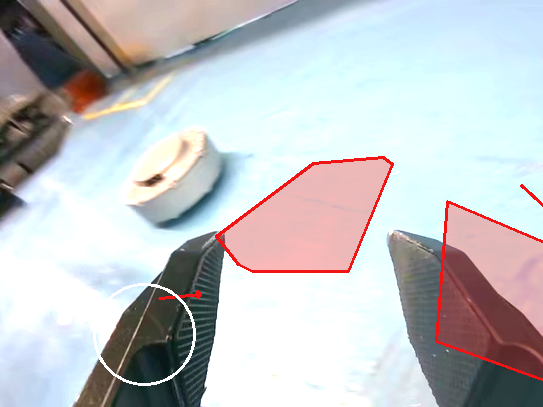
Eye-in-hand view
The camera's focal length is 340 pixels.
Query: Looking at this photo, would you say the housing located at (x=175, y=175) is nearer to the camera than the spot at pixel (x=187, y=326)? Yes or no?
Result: No.
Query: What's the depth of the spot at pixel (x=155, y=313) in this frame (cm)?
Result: 6.5 cm or so.
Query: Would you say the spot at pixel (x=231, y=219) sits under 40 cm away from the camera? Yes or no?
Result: Yes.
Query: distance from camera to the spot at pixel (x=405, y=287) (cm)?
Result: Its depth is about 9.3 cm.
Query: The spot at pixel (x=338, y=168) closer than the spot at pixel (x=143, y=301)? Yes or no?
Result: No.
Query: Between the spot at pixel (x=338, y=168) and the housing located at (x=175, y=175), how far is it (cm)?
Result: It's about 13.1 cm.
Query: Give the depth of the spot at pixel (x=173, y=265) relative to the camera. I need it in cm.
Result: That's 7.6 cm.
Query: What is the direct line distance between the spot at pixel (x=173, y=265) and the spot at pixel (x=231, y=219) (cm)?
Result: ~19.3 cm
